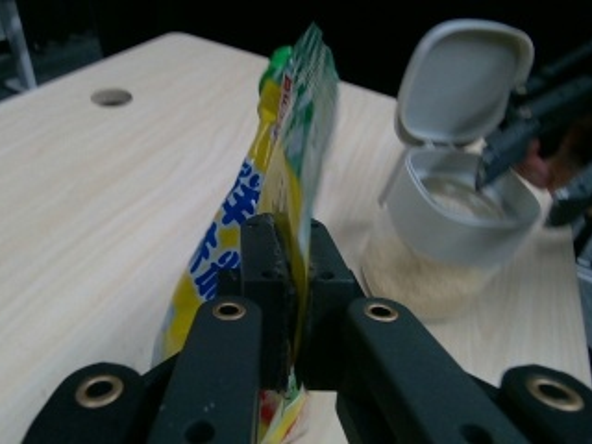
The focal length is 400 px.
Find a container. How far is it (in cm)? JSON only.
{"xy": [450, 230], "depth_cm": 22.8}
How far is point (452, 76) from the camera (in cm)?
25.5
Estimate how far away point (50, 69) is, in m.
2.00
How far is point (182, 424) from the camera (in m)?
0.05
